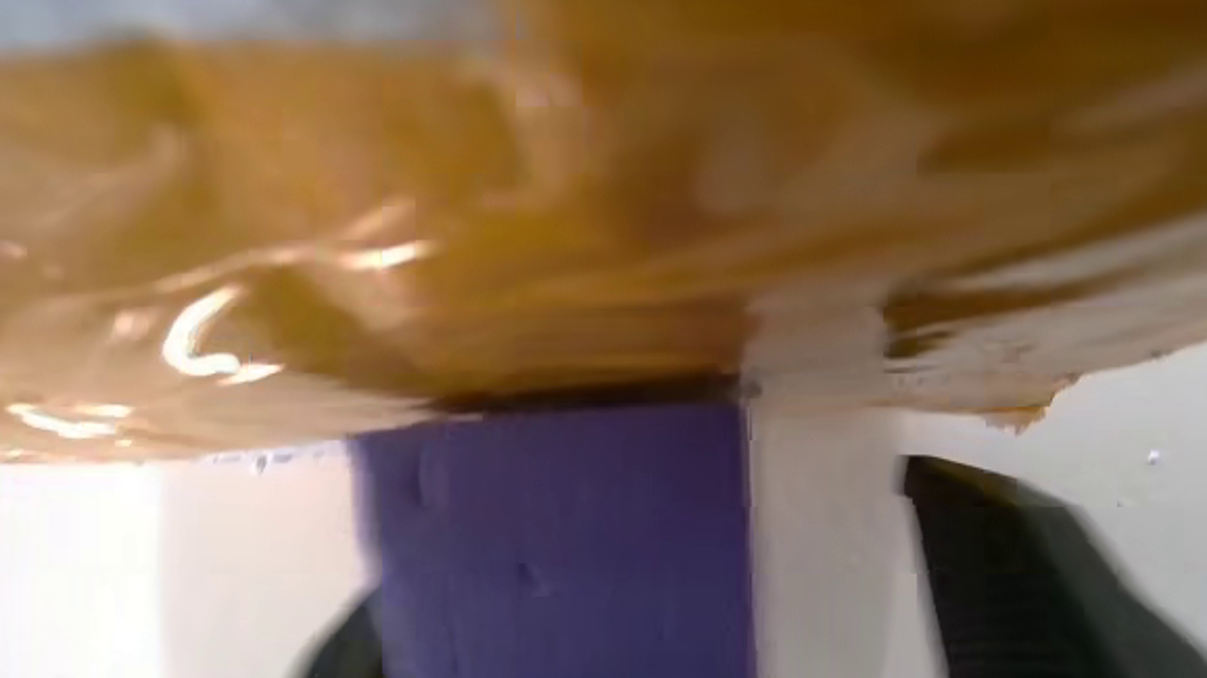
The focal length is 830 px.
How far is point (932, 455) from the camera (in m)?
0.101
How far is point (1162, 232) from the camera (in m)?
0.061
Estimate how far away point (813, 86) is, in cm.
4.3
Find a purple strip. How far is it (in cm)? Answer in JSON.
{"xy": [566, 637], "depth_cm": 6.1}
